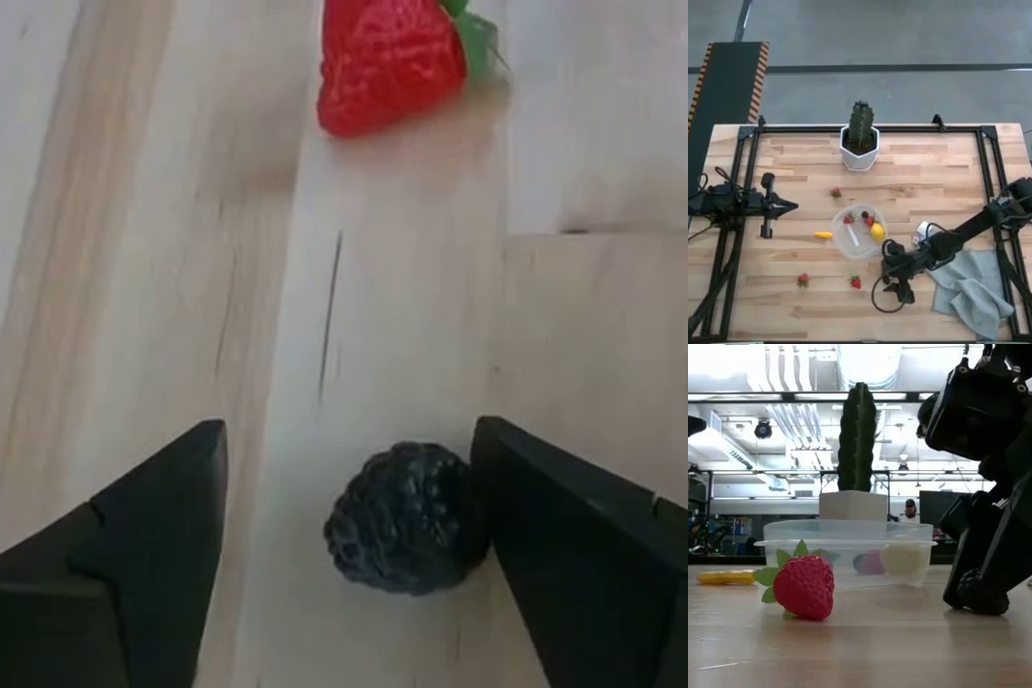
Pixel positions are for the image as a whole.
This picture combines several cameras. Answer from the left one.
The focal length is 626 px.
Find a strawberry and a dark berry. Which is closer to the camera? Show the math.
Strawberry: at (393, 61), depth ≈ 12.3 cm
Dark berry: at (407, 516), depth ≈ 9.7 cm
Depths: 9.7 < 12.3
Answer: dark berry
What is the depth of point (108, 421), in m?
0.14
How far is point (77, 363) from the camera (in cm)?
14.9
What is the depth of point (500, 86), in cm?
13.4
